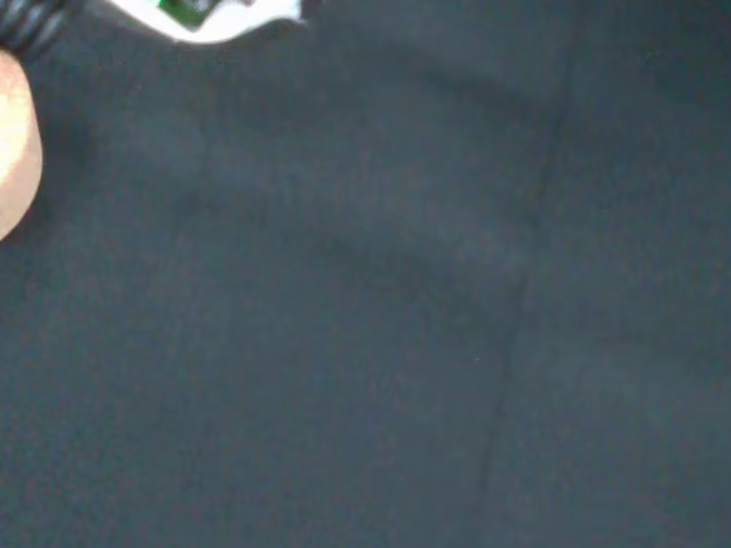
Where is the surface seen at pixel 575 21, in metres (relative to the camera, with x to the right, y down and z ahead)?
(0.086, -0.103, 0.371)

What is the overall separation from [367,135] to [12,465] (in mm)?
158

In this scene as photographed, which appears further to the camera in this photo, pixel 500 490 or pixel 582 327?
pixel 582 327

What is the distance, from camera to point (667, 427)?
31.6cm

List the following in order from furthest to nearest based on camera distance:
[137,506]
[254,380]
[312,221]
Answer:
[312,221], [254,380], [137,506]

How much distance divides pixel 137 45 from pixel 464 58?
120mm

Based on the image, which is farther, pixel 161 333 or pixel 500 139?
pixel 500 139

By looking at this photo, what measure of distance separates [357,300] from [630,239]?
11.1 centimetres

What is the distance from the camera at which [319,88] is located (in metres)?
0.33

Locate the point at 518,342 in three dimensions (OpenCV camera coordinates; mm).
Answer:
(53, 24, 314)

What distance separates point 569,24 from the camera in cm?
37.0

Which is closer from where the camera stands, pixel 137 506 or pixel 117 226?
pixel 137 506

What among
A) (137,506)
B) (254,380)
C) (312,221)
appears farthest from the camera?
(312,221)

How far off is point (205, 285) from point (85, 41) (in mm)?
95

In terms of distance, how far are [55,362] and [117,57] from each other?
10.7 centimetres

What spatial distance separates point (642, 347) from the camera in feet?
1.07

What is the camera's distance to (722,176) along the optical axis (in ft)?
1.19

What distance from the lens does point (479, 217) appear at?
328 millimetres

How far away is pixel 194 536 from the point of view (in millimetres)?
266

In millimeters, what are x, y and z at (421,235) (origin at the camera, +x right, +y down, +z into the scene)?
(20, -14, 319)

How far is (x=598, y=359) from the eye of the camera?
12.56 inches

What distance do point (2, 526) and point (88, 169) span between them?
112 mm

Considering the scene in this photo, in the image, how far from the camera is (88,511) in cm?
26.2
